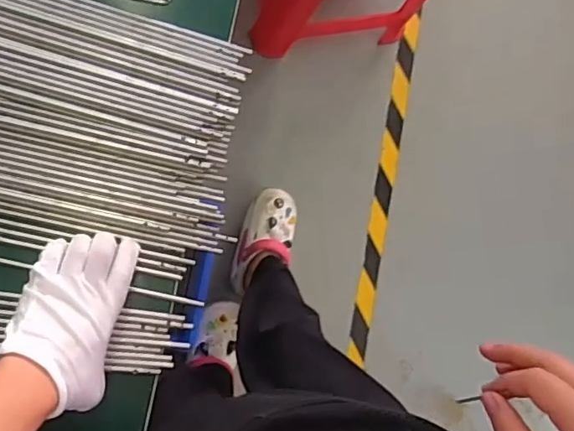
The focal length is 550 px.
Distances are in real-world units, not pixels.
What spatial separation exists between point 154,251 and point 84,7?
23.0cm

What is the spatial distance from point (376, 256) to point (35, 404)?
992mm

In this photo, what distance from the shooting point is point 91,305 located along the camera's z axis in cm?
40.5

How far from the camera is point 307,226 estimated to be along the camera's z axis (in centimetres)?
128.0

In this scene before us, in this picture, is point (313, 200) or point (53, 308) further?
point (313, 200)

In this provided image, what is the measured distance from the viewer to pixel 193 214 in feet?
1.564

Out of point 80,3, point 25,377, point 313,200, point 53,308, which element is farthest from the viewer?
point 313,200

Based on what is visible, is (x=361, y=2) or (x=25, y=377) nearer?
(x=25, y=377)

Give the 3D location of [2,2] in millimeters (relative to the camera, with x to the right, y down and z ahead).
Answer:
(-257, -194, 445)

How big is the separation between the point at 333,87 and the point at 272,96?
13.5cm

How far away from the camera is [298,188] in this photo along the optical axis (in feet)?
4.202

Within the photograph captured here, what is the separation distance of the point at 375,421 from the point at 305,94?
3.005 feet

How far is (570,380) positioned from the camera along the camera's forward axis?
0.412 meters

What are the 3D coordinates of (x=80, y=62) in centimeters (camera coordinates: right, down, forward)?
(-18.6, -13.8, 46.0)

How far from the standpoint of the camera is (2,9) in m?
0.445

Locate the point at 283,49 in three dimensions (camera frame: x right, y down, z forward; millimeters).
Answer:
(-16, -356, 1185)

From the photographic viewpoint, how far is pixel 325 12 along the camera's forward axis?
133.9 cm

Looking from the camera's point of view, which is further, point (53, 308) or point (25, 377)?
point (53, 308)

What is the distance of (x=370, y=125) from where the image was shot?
1276 millimetres

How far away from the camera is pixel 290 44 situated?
1.174m

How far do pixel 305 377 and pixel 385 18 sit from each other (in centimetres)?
82.0

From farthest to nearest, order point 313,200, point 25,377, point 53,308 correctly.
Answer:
1. point 313,200
2. point 53,308
3. point 25,377

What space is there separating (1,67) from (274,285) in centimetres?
70.5
